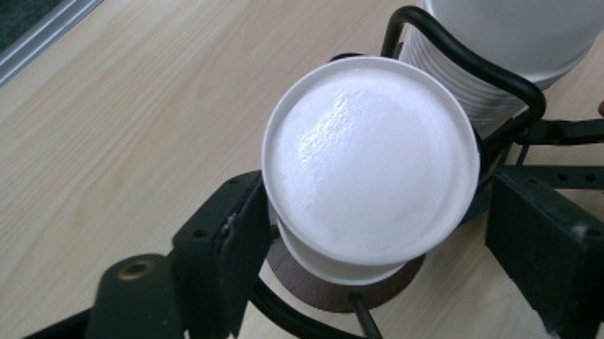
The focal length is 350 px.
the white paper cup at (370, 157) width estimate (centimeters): 6
